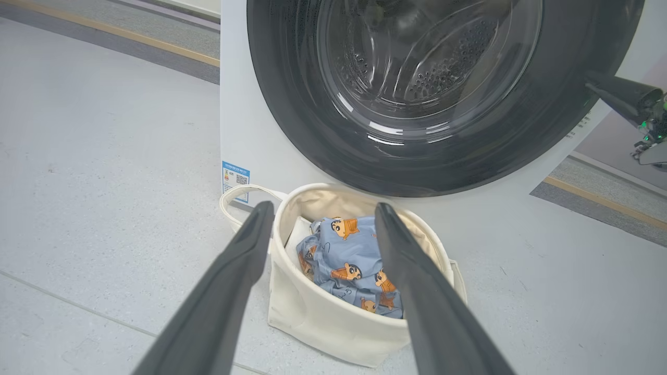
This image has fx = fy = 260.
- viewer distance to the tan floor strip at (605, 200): 1.086 meters.
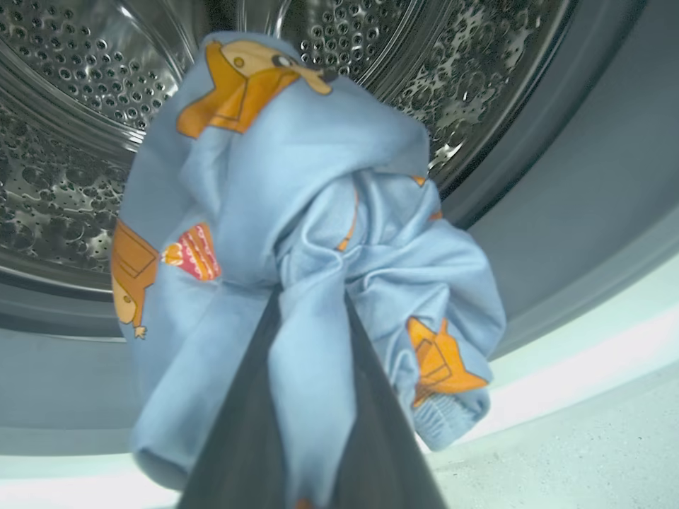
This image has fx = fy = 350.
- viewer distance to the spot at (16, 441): 0.154 meters.
